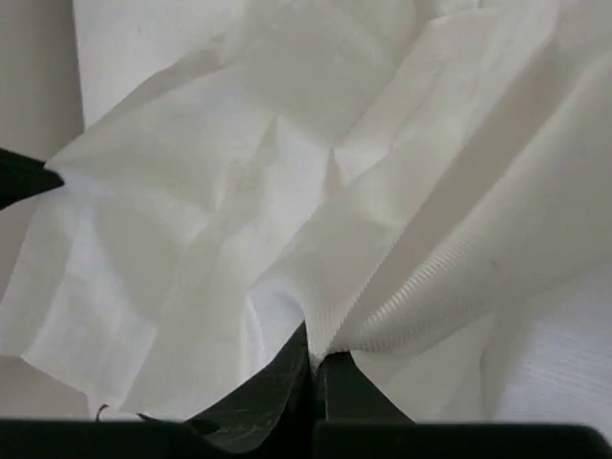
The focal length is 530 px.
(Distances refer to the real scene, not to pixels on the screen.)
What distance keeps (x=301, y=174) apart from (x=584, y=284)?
0.195m

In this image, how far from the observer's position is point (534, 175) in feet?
0.699

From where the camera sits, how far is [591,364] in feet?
1.000

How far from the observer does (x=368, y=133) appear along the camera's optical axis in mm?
345

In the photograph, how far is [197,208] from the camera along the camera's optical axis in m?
0.380

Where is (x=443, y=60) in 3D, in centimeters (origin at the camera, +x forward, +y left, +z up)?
(33.1, -8.7, 10.6)

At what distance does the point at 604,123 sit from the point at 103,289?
312mm

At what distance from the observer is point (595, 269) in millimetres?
298

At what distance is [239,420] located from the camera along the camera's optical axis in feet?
0.250

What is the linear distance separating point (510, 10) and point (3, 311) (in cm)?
35.8

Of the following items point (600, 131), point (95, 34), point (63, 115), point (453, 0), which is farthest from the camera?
point (63, 115)

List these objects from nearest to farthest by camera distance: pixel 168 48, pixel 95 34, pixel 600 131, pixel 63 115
pixel 600 131 < pixel 168 48 < pixel 95 34 < pixel 63 115

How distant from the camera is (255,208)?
15.28 inches

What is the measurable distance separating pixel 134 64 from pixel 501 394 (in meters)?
0.525

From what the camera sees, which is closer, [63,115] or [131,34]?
[131,34]

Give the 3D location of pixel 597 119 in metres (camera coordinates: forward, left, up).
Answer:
(0.236, -0.135, 0.051)

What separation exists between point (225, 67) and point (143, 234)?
127 mm

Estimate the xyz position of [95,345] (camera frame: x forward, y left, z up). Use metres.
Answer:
(0.357, 0.141, -0.079)

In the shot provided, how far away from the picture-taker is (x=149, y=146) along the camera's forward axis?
0.357 m

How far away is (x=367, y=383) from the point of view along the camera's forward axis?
0.093 metres

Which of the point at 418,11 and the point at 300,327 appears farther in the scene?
the point at 418,11

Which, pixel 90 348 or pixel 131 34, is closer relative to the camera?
pixel 90 348

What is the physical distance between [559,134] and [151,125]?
0.822 ft
